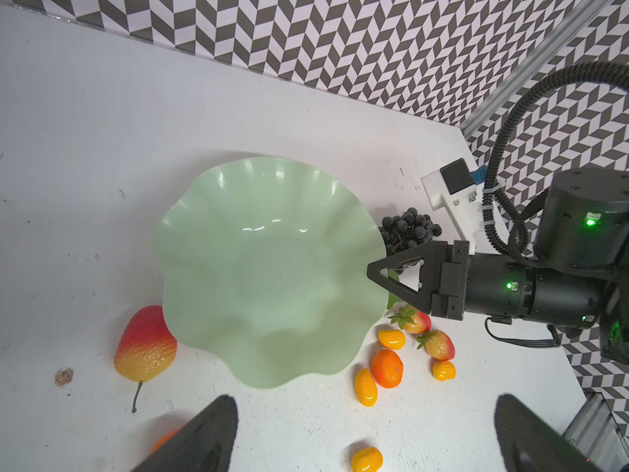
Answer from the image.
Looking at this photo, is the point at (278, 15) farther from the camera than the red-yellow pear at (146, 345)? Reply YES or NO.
YES
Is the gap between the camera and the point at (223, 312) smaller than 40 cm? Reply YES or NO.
YES
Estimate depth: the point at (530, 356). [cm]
44.7 cm
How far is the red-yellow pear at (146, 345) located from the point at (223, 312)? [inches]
2.4 in
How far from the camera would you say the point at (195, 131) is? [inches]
14.1 in
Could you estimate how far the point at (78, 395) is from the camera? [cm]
22.1 cm
